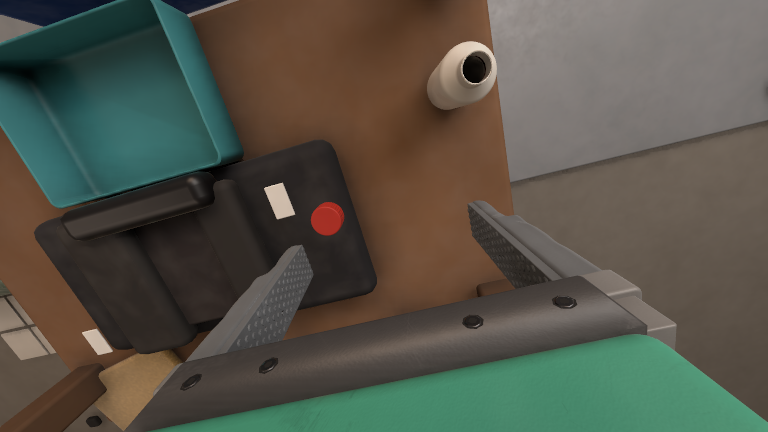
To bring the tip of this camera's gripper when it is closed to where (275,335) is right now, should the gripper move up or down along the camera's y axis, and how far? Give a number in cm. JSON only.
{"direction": "down", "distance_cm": 3.8}

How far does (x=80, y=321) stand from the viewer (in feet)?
1.326

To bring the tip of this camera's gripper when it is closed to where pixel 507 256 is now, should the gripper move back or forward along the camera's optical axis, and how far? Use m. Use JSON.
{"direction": "back", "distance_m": 0.063}

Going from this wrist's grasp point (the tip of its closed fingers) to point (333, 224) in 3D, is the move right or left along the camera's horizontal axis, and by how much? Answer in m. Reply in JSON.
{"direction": "left", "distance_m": 0.047}

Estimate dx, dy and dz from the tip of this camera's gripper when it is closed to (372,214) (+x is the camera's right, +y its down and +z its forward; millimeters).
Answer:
(-16, -18, 156)

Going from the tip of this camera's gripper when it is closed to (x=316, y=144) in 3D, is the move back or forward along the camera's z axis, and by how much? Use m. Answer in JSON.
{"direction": "forward", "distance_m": 0.104}

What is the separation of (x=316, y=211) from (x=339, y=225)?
2.4cm

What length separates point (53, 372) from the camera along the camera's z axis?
145.9 centimetres

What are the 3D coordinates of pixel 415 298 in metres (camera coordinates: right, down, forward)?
(0.043, 0.111, 0.376)

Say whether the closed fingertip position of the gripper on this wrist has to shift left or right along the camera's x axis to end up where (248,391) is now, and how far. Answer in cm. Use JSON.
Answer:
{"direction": "left", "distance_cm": 3.2}

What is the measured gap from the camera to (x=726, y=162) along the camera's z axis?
103.8 cm

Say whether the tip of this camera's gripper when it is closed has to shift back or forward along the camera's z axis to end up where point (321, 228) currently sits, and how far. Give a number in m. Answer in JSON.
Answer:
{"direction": "forward", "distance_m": 0.066}

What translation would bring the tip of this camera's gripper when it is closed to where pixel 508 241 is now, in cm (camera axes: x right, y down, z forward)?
(5.1, -0.5, -6.7)

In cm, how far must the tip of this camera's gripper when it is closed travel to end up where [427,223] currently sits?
16.6

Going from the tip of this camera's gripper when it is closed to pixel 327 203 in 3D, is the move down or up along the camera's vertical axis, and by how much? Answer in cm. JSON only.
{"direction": "up", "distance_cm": 2.8}

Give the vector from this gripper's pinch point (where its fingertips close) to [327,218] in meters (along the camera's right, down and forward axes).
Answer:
(-0.052, -0.014, 0.063)

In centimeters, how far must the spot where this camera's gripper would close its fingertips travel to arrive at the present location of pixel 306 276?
5.7

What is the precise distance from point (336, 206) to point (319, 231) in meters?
0.027

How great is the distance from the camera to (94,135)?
0.318 metres

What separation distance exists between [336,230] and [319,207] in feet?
0.084
